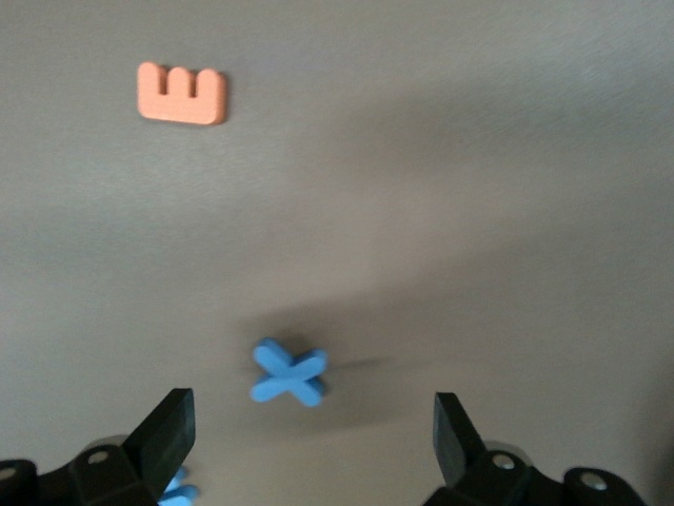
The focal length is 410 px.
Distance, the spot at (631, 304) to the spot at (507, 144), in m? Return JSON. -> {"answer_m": 0.088}
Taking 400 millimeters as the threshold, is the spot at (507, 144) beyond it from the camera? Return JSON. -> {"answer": false}
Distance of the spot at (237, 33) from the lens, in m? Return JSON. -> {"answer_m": 0.157}
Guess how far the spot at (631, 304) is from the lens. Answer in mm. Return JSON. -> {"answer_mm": 174}
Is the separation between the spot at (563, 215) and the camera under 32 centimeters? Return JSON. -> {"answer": true}
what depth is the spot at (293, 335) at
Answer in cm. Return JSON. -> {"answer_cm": 18.9}
